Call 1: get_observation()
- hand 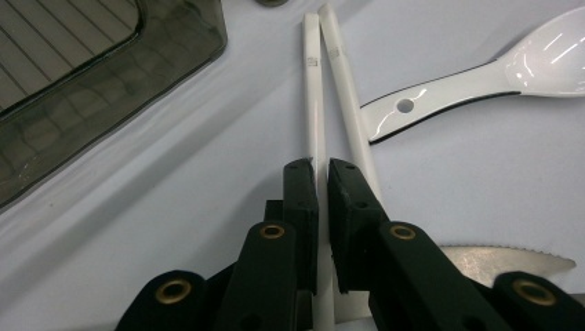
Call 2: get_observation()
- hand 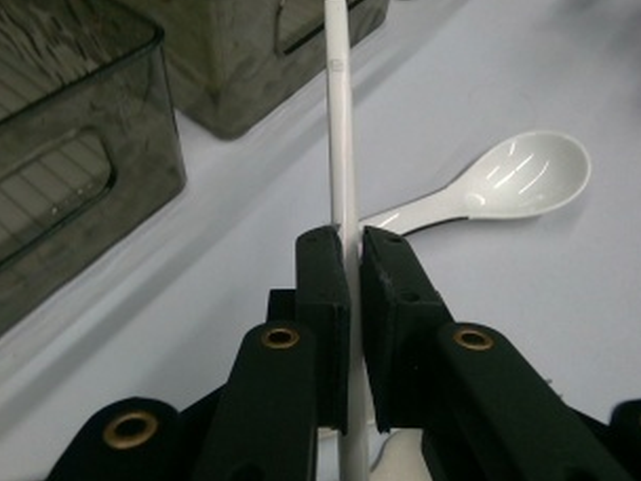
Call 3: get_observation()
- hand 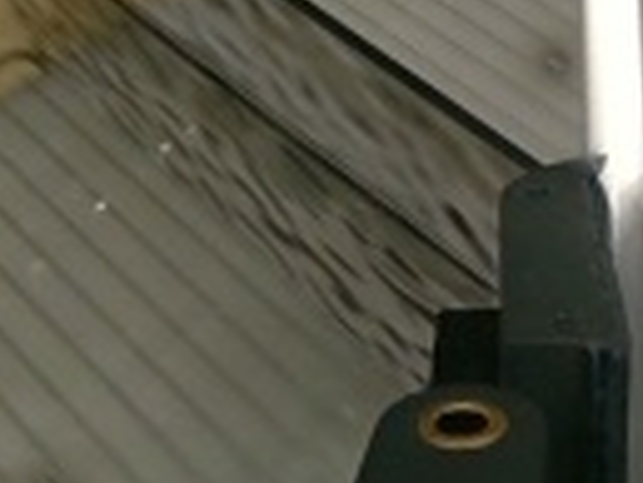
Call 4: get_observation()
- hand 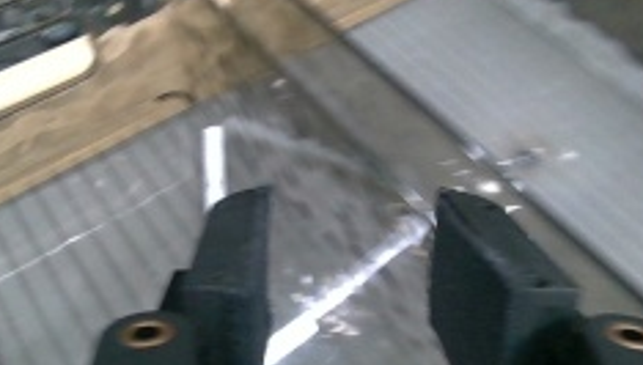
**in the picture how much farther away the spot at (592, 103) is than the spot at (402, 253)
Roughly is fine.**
about 4 inches

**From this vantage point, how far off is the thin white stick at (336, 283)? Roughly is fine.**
about 9 inches

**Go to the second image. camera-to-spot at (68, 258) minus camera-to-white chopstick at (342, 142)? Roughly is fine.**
about 2 inches

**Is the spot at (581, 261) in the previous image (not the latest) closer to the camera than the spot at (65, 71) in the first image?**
yes

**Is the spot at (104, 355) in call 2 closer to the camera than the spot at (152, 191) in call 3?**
yes

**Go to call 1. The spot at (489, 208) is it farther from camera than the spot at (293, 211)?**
yes

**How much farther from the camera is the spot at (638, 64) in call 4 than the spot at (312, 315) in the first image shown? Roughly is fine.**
8 inches

